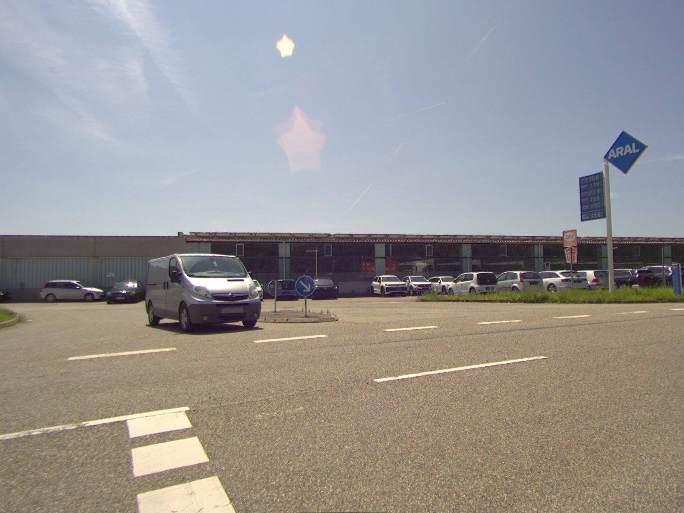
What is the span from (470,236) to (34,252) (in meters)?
36.4

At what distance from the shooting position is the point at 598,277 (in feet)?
79.8

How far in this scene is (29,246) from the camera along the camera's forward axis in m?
31.4

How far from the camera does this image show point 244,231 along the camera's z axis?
3516 cm

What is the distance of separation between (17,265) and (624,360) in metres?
37.6

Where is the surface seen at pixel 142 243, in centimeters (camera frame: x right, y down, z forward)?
(-1550, -97, 3293)

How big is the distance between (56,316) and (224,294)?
9839 mm

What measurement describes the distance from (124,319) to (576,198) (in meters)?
22.2

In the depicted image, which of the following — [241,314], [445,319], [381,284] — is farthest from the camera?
[381,284]

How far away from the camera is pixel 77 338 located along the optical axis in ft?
29.0

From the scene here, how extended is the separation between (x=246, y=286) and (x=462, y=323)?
220 inches

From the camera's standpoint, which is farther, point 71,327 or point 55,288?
point 55,288

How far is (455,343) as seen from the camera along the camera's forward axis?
766 cm

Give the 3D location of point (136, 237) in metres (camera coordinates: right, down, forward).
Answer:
(-15.95, -1.43, 32.89)

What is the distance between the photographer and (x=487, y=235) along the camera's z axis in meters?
40.9

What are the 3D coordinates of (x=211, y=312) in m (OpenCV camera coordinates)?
(-3.07, 1.28, 9.93)

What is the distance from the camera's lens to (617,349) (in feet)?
23.9

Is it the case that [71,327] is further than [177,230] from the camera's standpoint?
No

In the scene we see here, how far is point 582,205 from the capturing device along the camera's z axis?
2230 centimetres

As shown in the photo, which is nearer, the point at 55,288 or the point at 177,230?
the point at 55,288

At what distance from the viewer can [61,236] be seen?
31860 mm

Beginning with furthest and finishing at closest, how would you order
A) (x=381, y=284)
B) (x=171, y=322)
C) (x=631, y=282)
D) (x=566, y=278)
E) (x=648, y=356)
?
1. (x=381, y=284)
2. (x=566, y=278)
3. (x=631, y=282)
4. (x=171, y=322)
5. (x=648, y=356)

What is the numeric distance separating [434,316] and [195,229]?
26.9m
